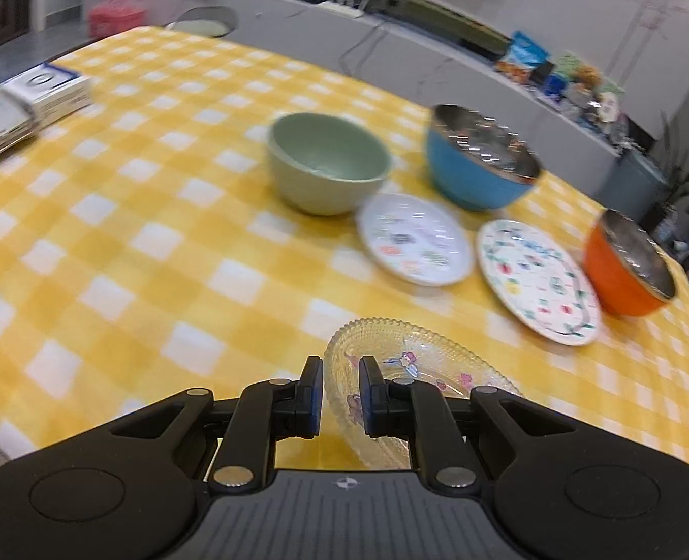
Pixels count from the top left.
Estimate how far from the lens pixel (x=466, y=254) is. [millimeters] Approximately 287 millimeters.
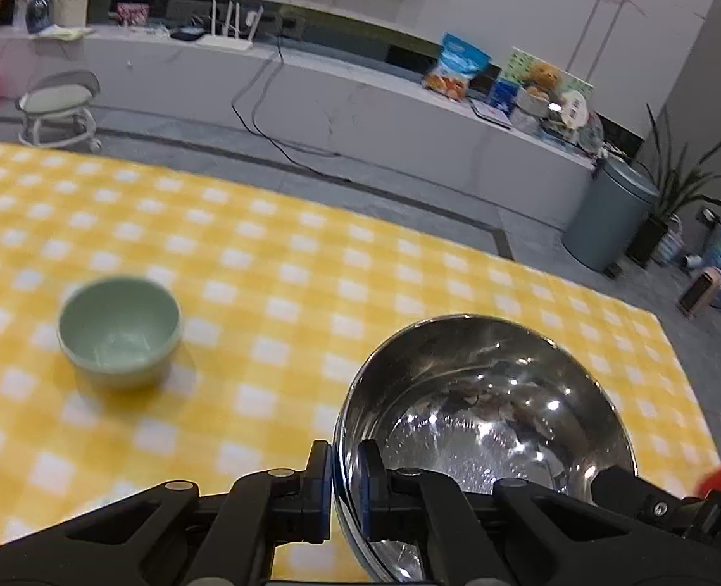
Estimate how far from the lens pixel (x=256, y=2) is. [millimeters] Approximately 1495 millimeters.
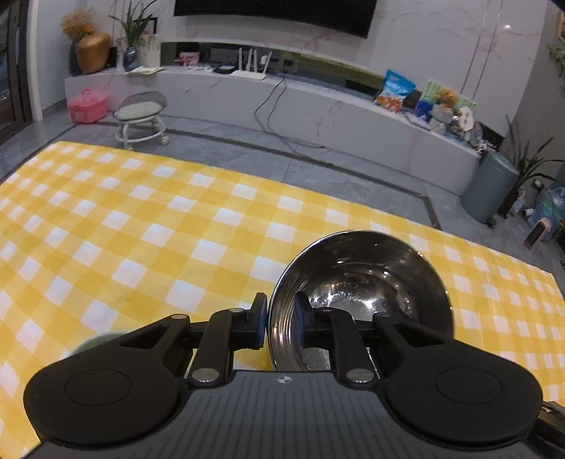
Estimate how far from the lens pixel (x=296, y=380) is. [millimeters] Approximately 58 millimeters.
